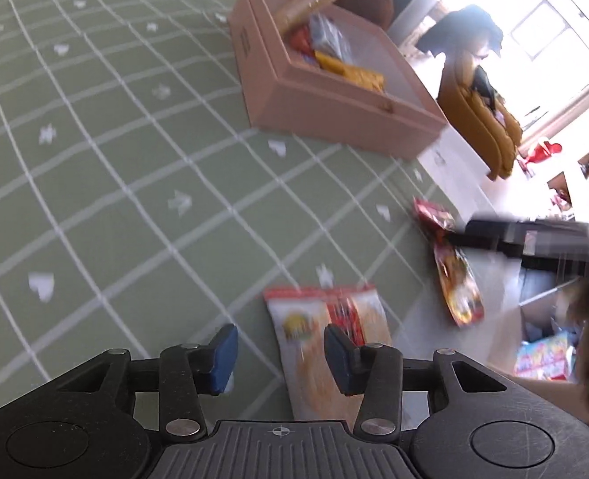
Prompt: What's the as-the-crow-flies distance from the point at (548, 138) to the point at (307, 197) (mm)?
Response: roughly 4775 mm

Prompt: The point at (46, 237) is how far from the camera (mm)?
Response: roughly 148 mm

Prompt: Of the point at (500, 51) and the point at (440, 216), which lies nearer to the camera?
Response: the point at (440, 216)

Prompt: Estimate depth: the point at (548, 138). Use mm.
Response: roughly 3324 mm

